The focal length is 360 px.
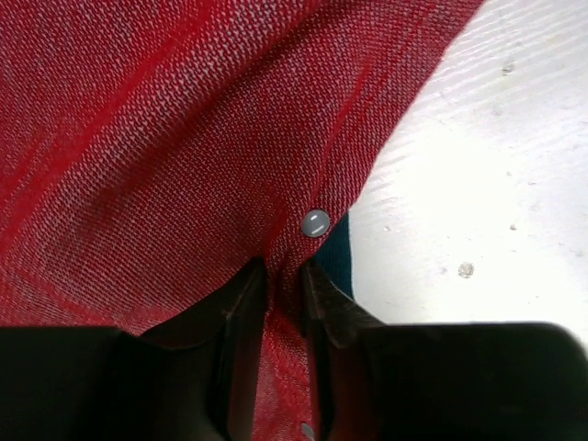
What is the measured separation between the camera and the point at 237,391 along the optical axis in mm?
80

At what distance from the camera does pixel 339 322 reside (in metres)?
0.08

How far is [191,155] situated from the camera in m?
0.12

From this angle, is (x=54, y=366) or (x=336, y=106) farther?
(x=336, y=106)

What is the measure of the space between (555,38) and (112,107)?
0.14 metres

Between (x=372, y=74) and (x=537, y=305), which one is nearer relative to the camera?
(x=372, y=74)

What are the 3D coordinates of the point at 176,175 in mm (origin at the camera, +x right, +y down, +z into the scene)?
(-41, -17, 122)

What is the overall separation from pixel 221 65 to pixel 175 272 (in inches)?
3.06

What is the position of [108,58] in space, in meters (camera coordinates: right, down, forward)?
(-0.058, -0.051, 0.109)

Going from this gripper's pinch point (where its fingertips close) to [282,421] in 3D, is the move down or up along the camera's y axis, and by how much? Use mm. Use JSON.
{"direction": "down", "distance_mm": 86}

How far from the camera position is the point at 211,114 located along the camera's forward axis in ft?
0.37

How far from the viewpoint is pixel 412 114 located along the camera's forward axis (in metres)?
0.12

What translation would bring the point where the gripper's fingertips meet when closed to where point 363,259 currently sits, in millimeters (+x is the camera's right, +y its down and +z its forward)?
(34, -2, 3)

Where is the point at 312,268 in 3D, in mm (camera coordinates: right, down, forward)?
(6, 15, 126)

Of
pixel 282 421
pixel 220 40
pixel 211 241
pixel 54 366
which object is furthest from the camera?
pixel 282 421

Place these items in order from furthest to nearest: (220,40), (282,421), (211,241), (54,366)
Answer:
1. (282,421)
2. (211,241)
3. (220,40)
4. (54,366)

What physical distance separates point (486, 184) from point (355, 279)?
6.5 centimetres

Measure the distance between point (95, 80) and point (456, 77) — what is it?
0.380 ft

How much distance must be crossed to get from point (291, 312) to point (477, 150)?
0.09 metres

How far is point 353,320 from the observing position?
0.08 metres

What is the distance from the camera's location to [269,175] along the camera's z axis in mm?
126

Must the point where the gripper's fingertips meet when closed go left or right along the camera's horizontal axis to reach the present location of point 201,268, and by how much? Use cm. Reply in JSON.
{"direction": "left", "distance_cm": 3.1}

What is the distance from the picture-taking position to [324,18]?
103 mm

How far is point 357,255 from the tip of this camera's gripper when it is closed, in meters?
0.03

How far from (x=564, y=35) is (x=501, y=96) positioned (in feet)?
0.07

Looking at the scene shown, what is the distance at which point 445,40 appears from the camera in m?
0.11

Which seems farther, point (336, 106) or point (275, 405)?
point (275, 405)
